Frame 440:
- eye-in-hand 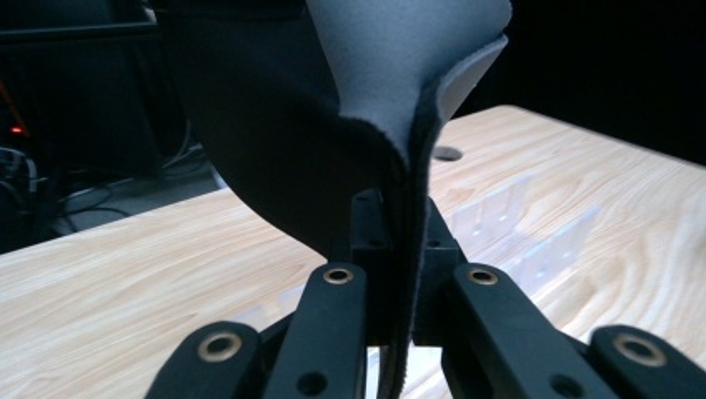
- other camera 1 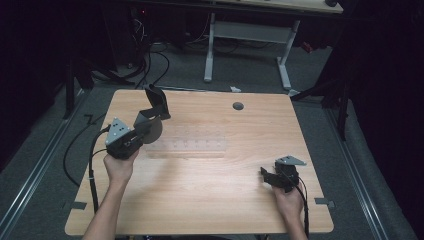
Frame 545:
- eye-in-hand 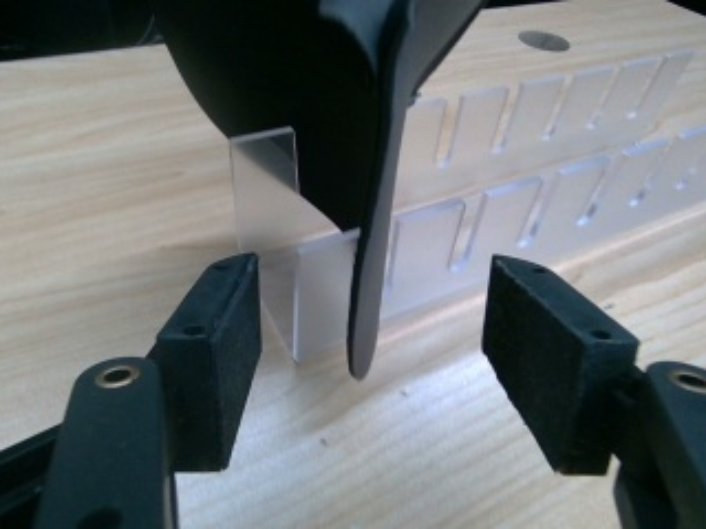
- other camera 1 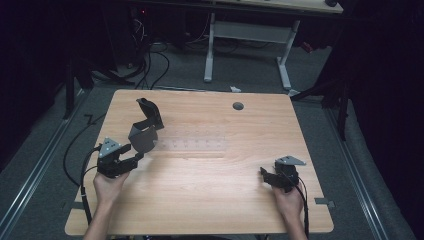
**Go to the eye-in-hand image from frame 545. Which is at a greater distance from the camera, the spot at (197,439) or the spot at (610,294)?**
the spot at (610,294)

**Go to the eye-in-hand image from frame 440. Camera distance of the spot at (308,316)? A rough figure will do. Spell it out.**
six centimetres

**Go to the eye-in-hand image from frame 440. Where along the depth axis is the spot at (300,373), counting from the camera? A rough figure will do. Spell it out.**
five centimetres

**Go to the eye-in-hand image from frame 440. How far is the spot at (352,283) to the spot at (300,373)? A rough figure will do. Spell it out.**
two centimetres

